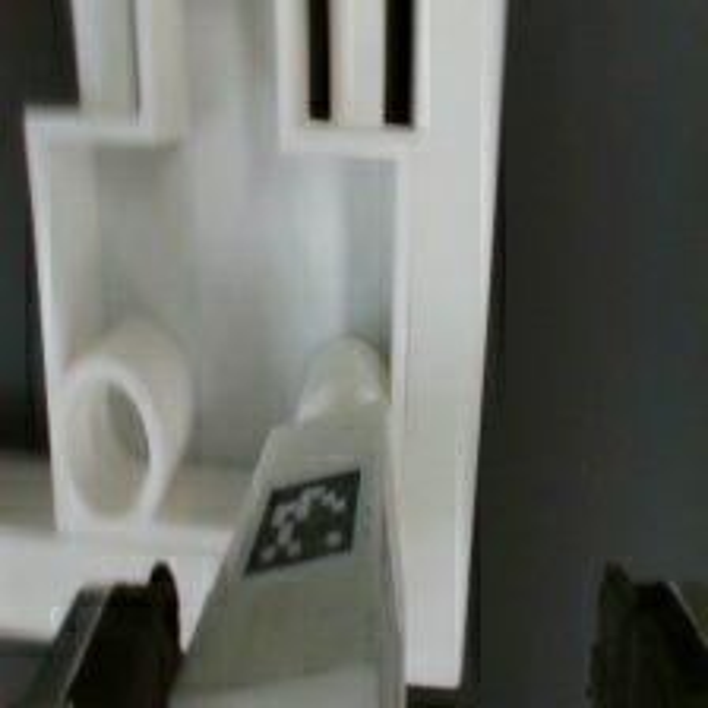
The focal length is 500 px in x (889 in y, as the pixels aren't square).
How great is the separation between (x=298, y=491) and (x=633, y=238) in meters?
0.120

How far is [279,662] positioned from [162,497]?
0.321 feet

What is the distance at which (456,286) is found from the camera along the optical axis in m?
0.136

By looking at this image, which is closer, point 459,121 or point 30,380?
point 459,121

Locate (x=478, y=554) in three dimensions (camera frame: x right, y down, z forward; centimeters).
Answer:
(4.3, 4.2, 17.9)

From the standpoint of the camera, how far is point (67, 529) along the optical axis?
0.495 feet

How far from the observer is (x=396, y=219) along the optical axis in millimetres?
134

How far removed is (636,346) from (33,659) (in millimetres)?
228

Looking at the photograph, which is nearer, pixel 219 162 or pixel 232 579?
pixel 232 579

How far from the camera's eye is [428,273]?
136 millimetres

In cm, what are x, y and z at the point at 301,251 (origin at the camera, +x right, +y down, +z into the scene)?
(-1.9, -1.8, 16.2)

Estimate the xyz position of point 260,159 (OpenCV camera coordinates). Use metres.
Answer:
(-0.031, -0.034, 0.158)

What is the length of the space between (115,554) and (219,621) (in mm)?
82

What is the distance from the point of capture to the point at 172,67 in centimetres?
14.4

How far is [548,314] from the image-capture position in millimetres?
165

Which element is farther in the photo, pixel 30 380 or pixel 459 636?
pixel 30 380

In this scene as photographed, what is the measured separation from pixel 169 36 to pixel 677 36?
15.0 cm

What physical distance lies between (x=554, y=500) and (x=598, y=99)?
0.076 m

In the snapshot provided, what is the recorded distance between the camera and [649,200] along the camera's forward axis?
0.158 m

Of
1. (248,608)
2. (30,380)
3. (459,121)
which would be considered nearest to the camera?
(248,608)

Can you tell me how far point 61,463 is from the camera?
14.8 cm

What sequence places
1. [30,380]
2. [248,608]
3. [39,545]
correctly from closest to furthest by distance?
[248,608]
[39,545]
[30,380]

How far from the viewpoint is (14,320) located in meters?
0.169
